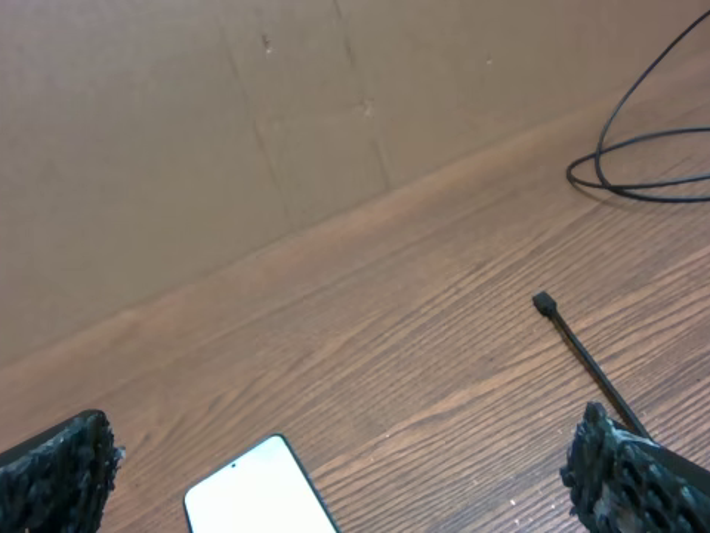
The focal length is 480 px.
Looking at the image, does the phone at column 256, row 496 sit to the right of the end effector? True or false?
False
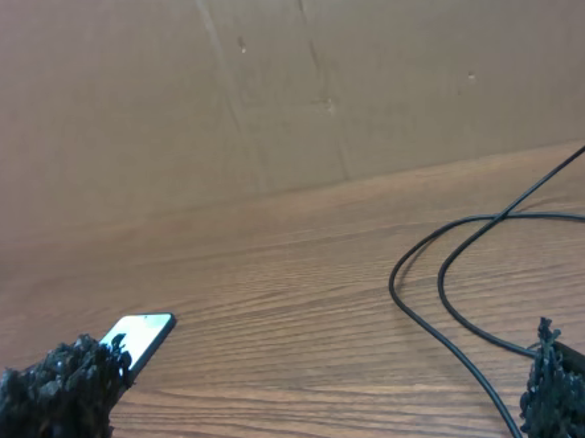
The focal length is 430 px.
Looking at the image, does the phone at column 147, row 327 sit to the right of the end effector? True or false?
False
